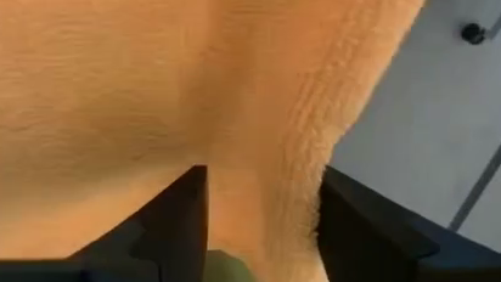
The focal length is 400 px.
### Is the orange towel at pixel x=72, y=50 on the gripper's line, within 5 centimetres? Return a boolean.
false

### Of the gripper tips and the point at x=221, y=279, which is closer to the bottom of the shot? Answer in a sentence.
The point at x=221, y=279 is nearer the bottom of the shot than the gripper tips.

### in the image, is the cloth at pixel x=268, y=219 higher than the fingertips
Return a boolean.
False.

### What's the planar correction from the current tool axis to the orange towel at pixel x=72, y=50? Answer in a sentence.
The alignment correction needed for the orange towel at pixel x=72, y=50 in gripper coordinates is 5.5 centimetres to the left and 3.3 centimetres up.

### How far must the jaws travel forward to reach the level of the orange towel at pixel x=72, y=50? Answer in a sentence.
In the pointing direction, the distance still to close between the jaws and the orange towel at pixel x=72, y=50 is 2.1 centimetres.

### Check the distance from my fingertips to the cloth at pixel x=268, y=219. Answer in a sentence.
Right now, the cloth at pixel x=268, y=219 is 1.1 centimetres from the gripper tips.

